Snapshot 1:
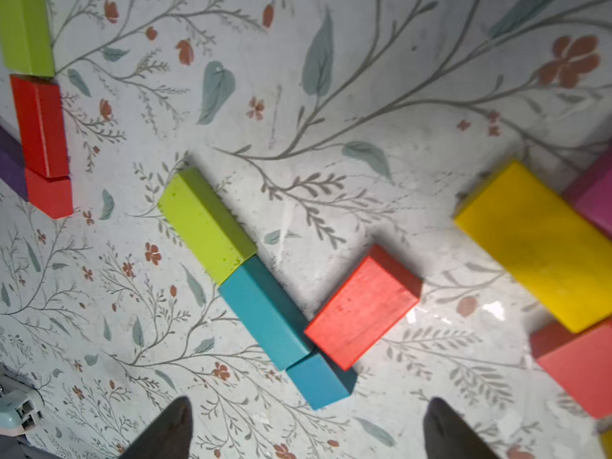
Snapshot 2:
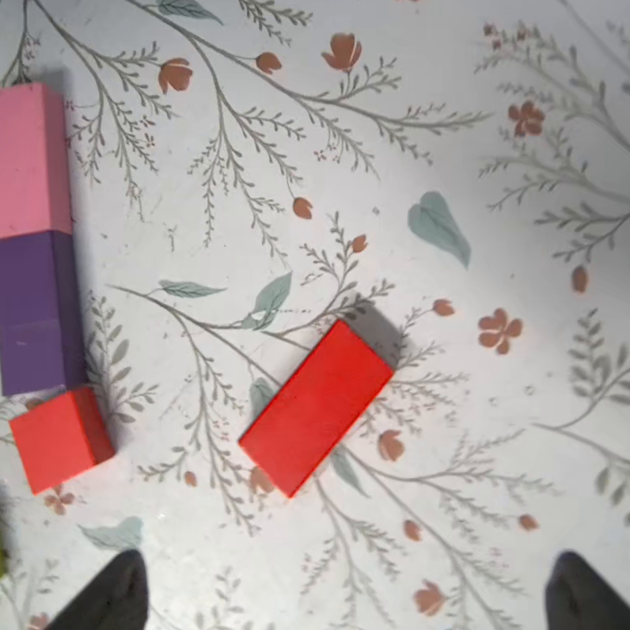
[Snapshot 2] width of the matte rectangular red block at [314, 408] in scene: 2.8 centimetres
